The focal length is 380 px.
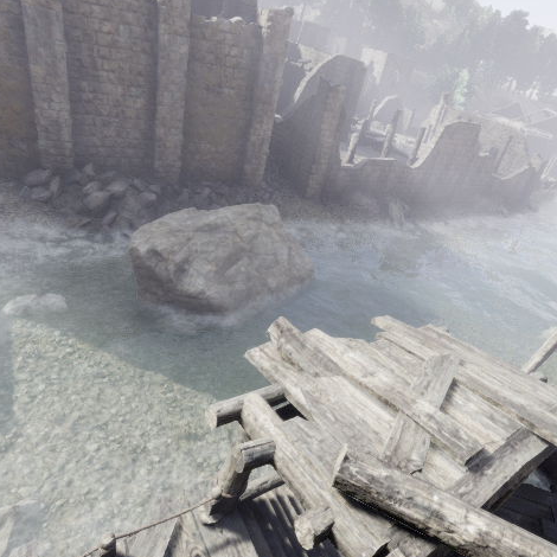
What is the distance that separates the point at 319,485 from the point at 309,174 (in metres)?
23.4

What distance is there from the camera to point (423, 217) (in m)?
31.0

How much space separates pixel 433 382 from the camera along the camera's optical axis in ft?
18.4

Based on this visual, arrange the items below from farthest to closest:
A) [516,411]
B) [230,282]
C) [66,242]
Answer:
[66,242] → [230,282] → [516,411]

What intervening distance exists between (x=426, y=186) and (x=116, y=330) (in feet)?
92.0

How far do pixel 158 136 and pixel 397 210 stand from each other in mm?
18011

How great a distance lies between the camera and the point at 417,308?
64.6ft

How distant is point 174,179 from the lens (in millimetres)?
21099

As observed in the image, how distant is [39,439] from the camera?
31.1 feet

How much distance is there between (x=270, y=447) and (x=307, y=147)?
77.0 ft

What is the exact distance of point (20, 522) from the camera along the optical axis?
7.66 metres

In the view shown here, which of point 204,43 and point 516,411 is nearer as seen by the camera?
point 516,411

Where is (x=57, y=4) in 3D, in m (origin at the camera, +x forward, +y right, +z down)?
(15.36, -8.50, -10.56)

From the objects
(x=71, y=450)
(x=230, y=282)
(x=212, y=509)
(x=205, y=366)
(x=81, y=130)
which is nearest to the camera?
(x=212, y=509)

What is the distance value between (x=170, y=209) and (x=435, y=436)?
1828cm

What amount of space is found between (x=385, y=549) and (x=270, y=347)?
3.33 m

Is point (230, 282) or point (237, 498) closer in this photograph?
point (237, 498)

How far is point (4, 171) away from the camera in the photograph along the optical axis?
17828mm

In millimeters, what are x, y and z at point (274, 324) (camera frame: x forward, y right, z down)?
(6118, -55, 750)

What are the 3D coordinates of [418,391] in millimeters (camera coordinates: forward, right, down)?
(5349, 2036, 1644)

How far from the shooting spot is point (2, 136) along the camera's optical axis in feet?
56.4

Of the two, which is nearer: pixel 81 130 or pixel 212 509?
pixel 212 509

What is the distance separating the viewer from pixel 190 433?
10420mm
